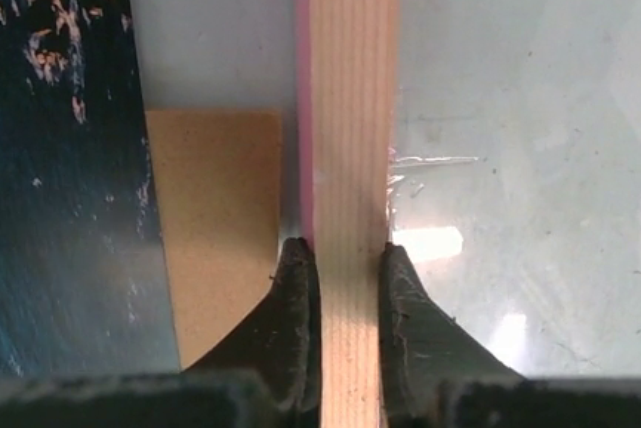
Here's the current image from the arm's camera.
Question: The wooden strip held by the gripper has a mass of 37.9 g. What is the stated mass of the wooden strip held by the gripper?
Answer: 37.9 g

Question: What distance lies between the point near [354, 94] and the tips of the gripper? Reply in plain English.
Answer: The distance separating the point near [354, 94] from the fingertips is 4.3 cm.

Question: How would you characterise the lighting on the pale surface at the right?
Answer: It is bright, with glossy white reflections visible on the surface.

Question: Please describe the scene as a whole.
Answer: Two dark gripper fingers at the bottom of the view close on a pale wooden strip with a pinkish left side. To the left lie a flat tan piece and a dark, worn panel with scratched and chipped patches. The surface to the right is pale grey and glossy, with scuffs and small specks.

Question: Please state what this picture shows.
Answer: The picture shows a long, light-coloured wooden strip held between the two dark fingers of a gripper above a pale, glossy surface.

